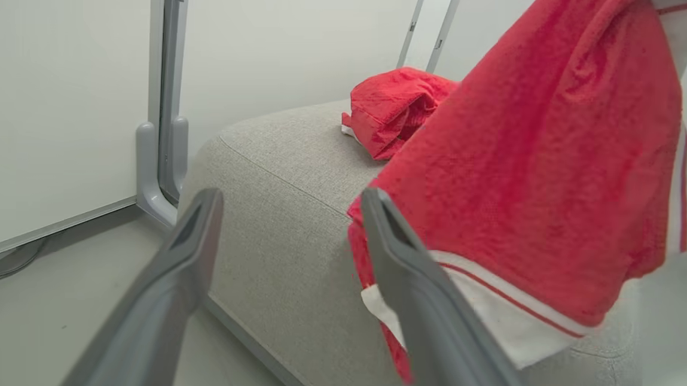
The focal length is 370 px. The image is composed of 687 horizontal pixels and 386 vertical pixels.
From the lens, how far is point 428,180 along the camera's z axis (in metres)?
0.271

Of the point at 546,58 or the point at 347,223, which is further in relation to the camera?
the point at 347,223

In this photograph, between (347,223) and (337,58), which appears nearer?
(347,223)

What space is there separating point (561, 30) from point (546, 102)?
0.044 meters

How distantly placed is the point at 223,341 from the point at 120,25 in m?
0.548

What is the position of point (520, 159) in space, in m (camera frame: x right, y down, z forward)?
(0.115, -0.022, 0.251)

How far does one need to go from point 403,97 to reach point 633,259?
26.0cm

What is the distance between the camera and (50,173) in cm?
56.0

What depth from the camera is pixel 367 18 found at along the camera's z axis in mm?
1182

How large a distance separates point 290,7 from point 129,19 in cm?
41.2

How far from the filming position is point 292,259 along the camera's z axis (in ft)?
1.347

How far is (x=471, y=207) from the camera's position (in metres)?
0.268

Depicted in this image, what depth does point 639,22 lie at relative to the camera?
214mm

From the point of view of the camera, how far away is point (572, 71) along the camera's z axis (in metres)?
0.226

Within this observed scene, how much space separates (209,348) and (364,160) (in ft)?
1.310

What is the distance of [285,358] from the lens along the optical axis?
1.510 feet

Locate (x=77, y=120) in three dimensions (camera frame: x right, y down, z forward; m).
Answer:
(-0.443, -0.120, 0.561)

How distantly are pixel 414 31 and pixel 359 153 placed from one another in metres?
1.249

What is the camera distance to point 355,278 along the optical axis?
1.225ft

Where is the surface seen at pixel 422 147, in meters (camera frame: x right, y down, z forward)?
(0.056, -0.033, 0.269)

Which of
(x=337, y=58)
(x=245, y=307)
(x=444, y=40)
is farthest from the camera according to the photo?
(x=444, y=40)

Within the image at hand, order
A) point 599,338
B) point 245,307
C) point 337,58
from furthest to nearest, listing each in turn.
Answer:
point 337,58
point 245,307
point 599,338

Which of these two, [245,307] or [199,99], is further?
[199,99]
